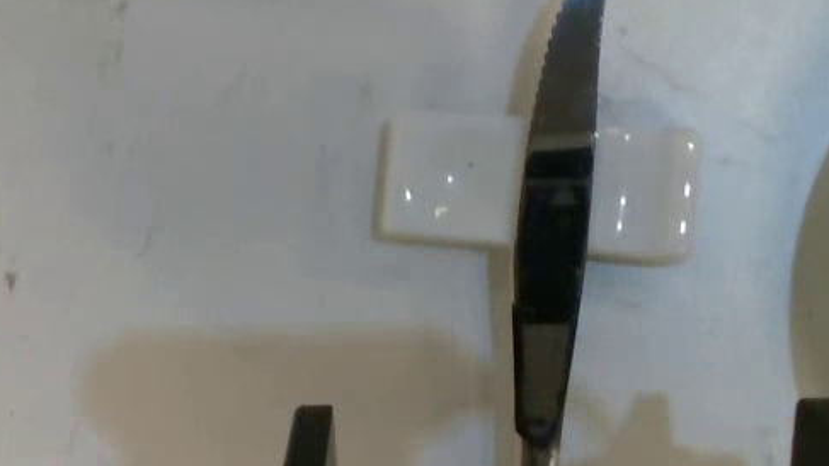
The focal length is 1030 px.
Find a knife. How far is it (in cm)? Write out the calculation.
Pixel: (557, 186)
Opposite edges: (514, 264), (582, 270)
Apparent size = √((582 - 514)² + (270 - 264)²) = 68 px
True size ≈ 1.6 cm
Distance from the camera = focal length · true size / apparent size = 1030 · 1.6 / 68 = 24.2 cm
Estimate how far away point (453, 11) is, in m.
0.265
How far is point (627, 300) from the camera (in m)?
0.258
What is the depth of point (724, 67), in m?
0.256
